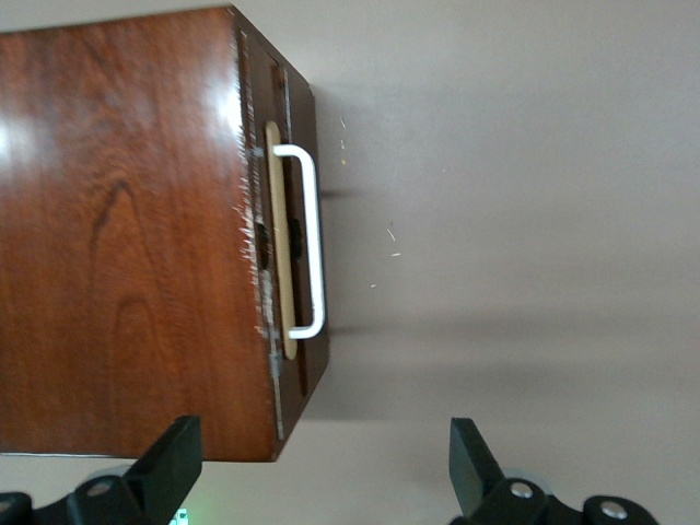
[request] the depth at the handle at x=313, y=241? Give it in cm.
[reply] 35.7 cm
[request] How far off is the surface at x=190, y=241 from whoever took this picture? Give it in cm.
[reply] 31.8 cm
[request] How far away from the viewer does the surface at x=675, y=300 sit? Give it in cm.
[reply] 47.6 cm
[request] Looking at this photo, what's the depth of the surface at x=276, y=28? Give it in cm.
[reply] 48.3 cm
